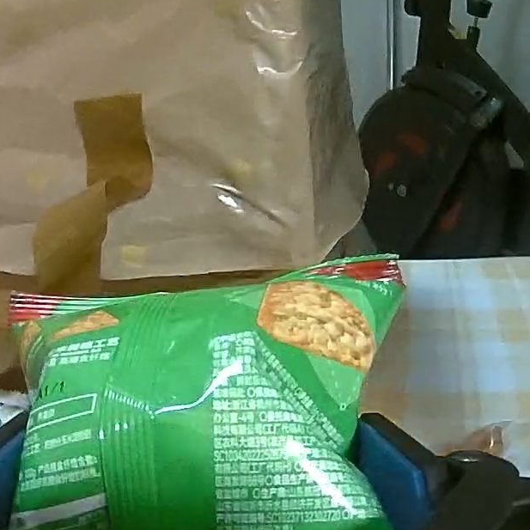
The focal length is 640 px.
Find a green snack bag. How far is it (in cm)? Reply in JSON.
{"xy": [204, 431], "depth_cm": 10.5}
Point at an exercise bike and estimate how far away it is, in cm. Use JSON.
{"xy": [505, 113], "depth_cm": 112.9}
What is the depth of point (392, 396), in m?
0.300
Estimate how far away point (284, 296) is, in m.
0.131
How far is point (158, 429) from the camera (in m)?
0.106
